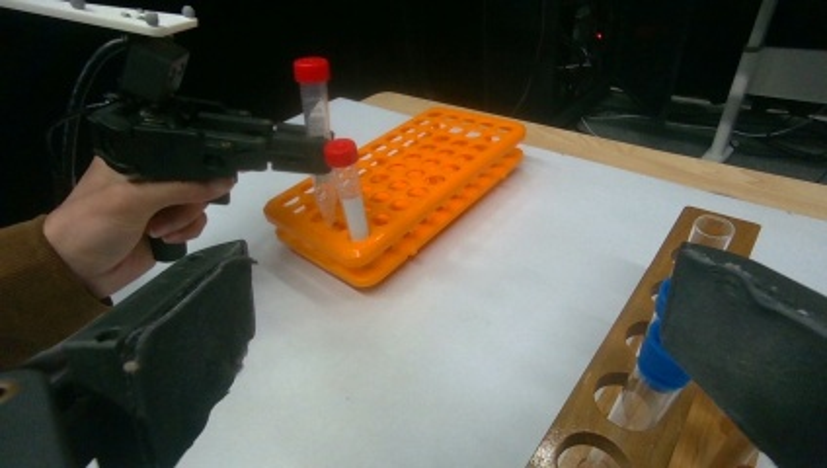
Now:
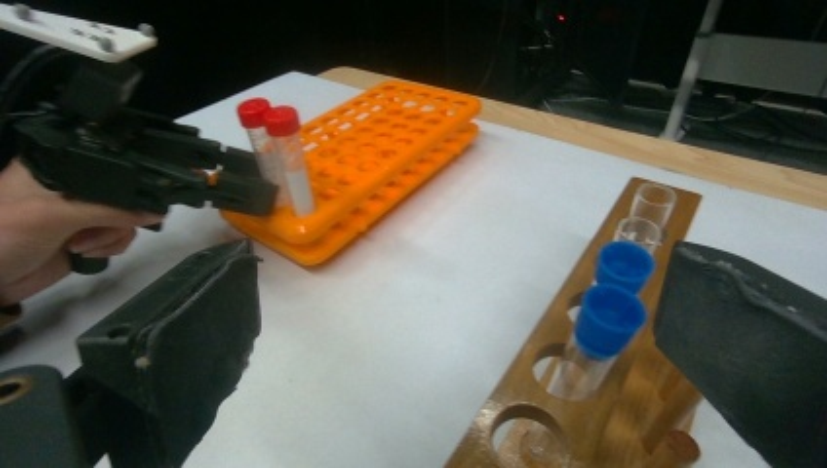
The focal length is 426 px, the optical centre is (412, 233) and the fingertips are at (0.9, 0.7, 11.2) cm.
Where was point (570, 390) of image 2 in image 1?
[632, 420]
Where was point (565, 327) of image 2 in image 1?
[625, 356]
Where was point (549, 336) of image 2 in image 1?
[608, 365]
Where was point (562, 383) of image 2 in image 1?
[624, 412]
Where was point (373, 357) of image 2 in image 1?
[426, 379]
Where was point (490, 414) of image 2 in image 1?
[554, 441]
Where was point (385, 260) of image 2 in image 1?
[435, 283]
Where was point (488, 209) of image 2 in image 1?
[535, 234]
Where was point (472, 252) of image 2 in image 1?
[521, 277]
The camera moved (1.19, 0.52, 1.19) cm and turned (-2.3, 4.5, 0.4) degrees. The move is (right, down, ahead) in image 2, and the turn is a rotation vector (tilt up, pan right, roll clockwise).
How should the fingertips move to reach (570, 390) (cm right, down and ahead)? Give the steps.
Same point in image 1: (632, 420)
Lens distortion: small, but the point shifts too little to triangulate reliably
Depth ~ 14.2 cm
Right of the camera = (x - centre x) * depth / focal length = (570 - 412) * 14.2 / 426 = 5.3 cm
Down from the camera = (y - centre y) * depth / focal length = (390 - 233) * 14.2 / 426 = 5.2 cm
Offset = (right, down, depth) - fingertips = (5.3, 5.2, 14.2) - (0.9, 0.7, 11.2) = (4.4, 4.5, 3.0) cm
Would closing now pinch that exact spot? no
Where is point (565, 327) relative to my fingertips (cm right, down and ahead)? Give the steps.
Same point in image 1: (625, 356)
Lens distortion: small
With the camera's turn undone = (625, 356) rotated by (2.3, -4.5, -0.4) degrees = (583, 332)
Shift in x = 583 - 565 = 18 px
Pixels from centre = 583 - 412 = 171 px
Depth = (focal length * move right - pixels from centre * move ahead) / shift = (426 * 1.19 - 171 * 1.19) / 18 = (506.94 - 203.49) / 18 = 303.45 / 18 = 16.9 cm
Right of the camera = (x - centre x) * depth / focal length = (565 - 412) * 16.9 / 426 = 6.1 cm
Down from the camera = (y - centre y) * depth / focal length = (327 - 233) * 16.9 / 426 = 3.7 cm
Offset = (right, down, depth) - fingertips = (6.1, 3.7, 16.9) - (0.9, 0.7, 11.2) = (5.2, 3.0, 5.7) cm
Would closing now pinch that exact spot? no
